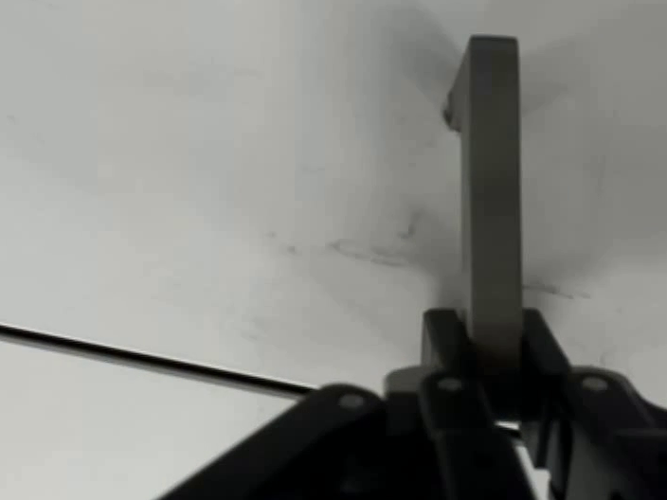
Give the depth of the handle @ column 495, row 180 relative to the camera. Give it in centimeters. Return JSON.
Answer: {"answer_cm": 15.6}
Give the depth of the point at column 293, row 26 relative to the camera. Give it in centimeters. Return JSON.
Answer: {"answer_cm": 19.8}
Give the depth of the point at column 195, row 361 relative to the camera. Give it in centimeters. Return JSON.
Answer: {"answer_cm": 18.5}
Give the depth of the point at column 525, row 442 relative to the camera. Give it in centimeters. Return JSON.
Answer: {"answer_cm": 14.5}
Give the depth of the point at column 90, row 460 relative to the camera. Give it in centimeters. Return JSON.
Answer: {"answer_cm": 18.2}
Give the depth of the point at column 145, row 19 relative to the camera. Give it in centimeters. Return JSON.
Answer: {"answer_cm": 20.0}
